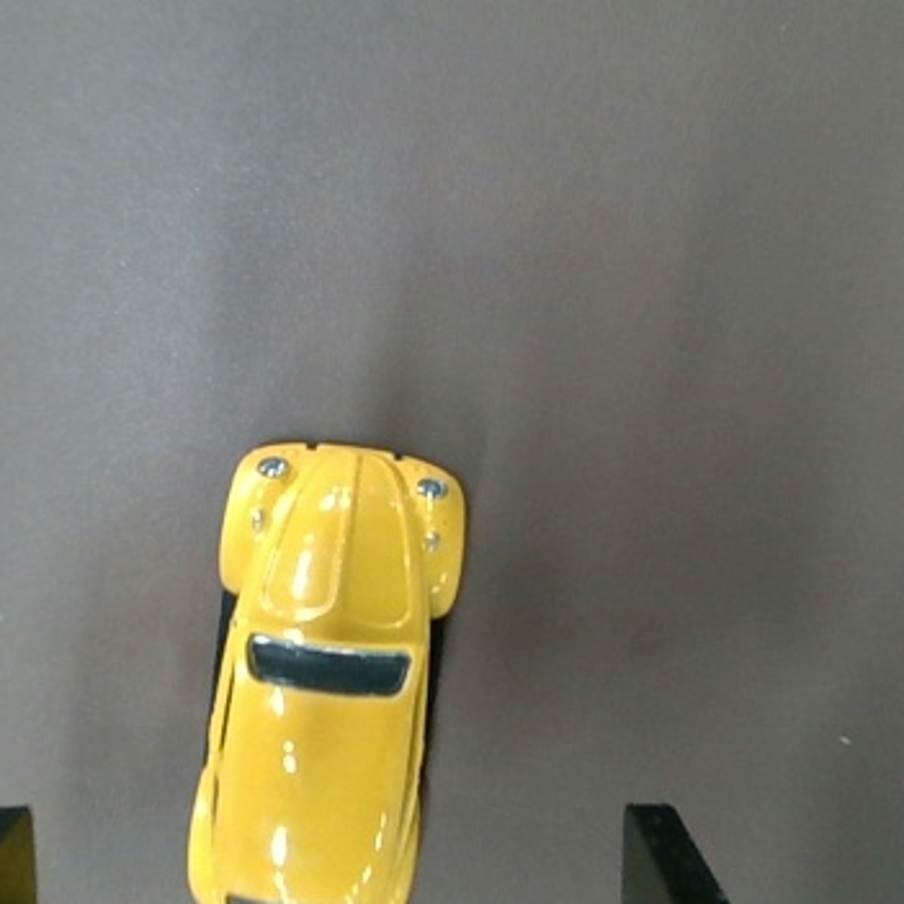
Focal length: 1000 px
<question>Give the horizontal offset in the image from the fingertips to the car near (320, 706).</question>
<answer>left by 0.3 cm</answer>
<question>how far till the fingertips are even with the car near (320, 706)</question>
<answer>about 1.7 cm</answer>
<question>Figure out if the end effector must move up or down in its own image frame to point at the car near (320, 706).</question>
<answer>up</answer>
